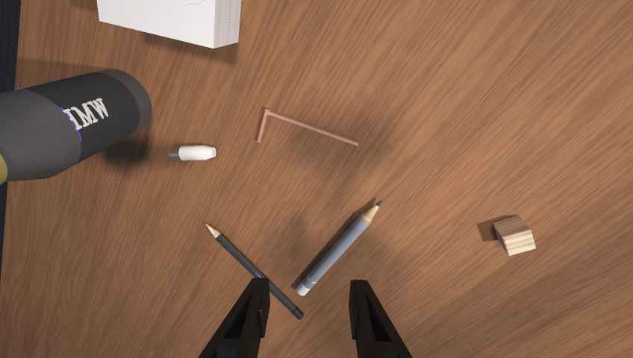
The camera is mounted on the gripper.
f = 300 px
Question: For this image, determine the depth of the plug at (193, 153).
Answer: Depth: 228 millimeters.

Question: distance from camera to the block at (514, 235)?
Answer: I'd say 223 millimeters.

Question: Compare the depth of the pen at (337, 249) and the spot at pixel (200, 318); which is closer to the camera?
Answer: Closer: the pen at (337, 249)

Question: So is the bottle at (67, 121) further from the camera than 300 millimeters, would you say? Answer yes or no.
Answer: no

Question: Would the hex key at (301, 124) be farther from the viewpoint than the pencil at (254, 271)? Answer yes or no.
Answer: no

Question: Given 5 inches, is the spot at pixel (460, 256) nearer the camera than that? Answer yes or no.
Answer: no

